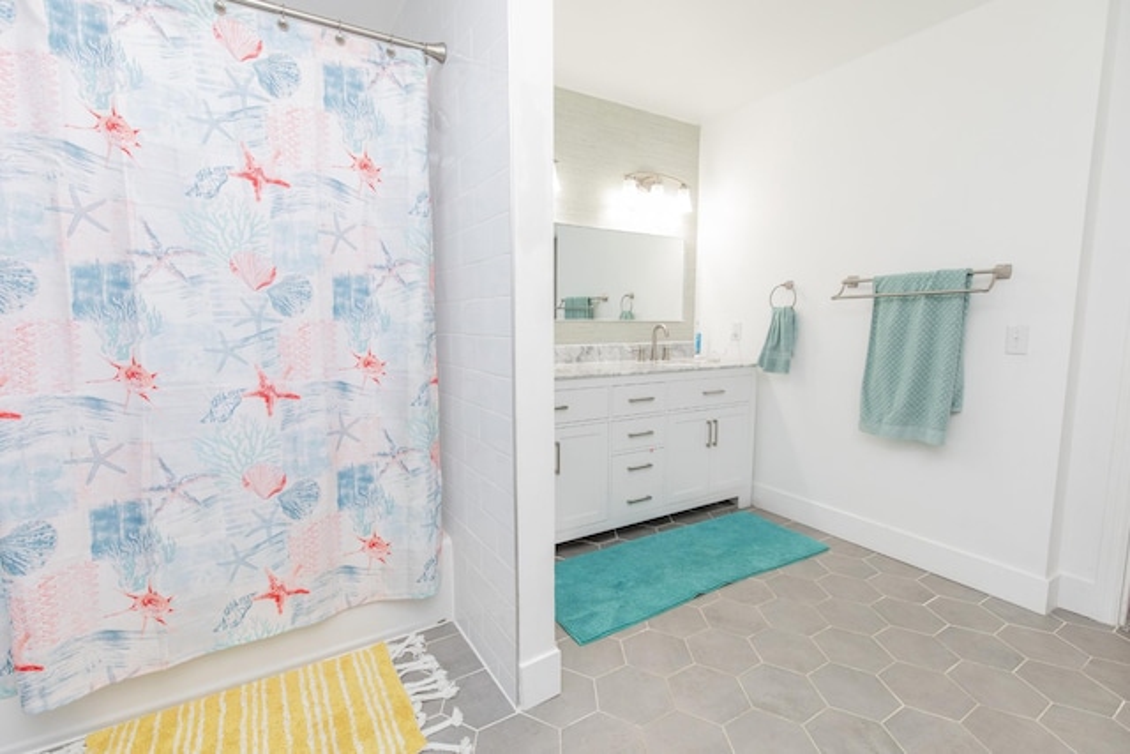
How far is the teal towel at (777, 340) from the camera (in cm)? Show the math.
Opposite edges: (789, 305), (772, 373)
True size ≈ 38.8 cm
Size in the image = √((789 − 772)² + (373 − 305)²) = 70 px
Focal length ≈ 500 px
Depth = focal length × true size ÷ size in the image = 500 × 38.8 ÷ 70 = 277.1 cm
